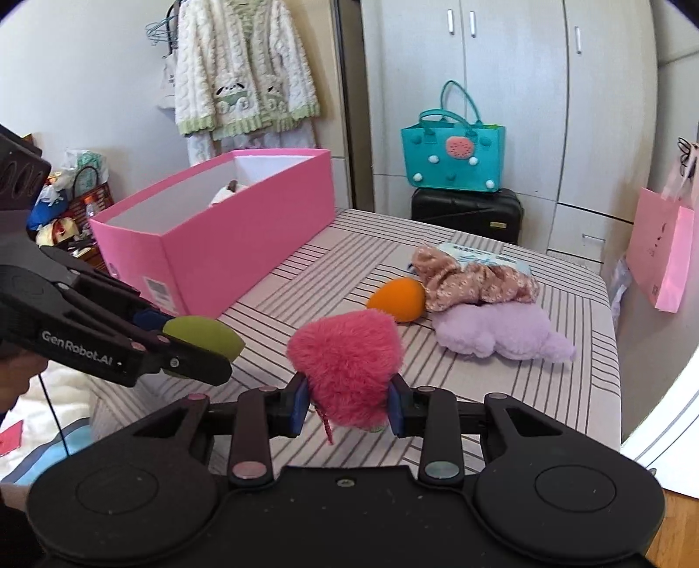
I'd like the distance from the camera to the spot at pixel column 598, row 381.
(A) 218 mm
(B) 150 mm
A
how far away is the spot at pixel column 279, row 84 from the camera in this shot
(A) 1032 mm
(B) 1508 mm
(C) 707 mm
A
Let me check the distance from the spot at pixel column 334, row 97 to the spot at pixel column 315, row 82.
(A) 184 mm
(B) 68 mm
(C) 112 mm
C
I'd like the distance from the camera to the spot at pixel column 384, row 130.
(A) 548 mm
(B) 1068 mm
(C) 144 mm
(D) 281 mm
B
